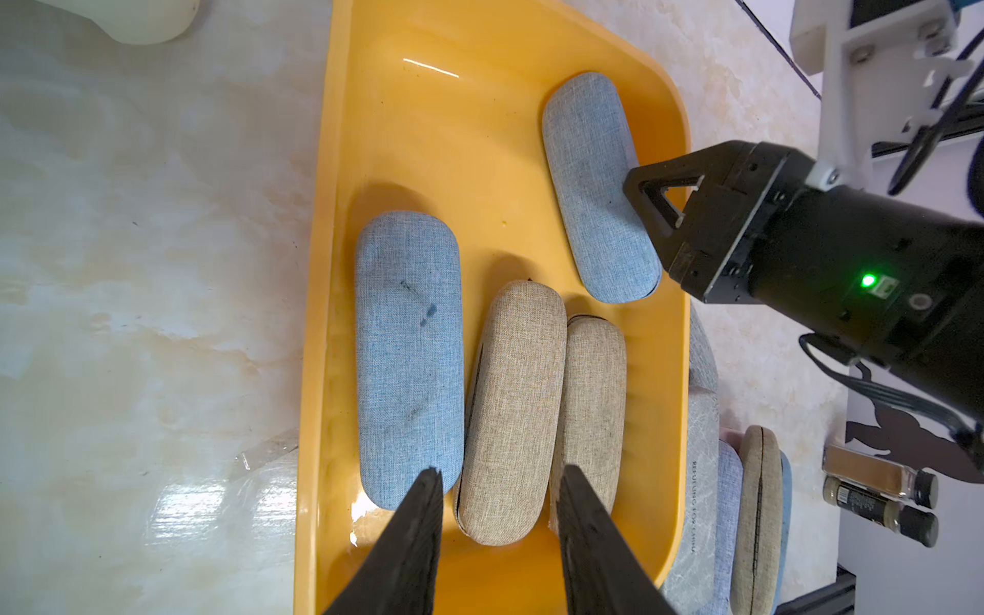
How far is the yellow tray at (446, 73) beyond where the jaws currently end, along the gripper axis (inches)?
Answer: About 8.3 in.
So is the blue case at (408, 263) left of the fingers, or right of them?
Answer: That's left.
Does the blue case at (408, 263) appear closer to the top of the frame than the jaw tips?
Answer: Yes.
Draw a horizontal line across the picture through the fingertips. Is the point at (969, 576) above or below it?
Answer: The point at (969, 576) appears below the fingertips in the picture.
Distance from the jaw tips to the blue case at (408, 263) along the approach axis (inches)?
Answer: 4.4 in more.
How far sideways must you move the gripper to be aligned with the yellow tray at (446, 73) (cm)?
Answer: Should be 3.2 cm left.
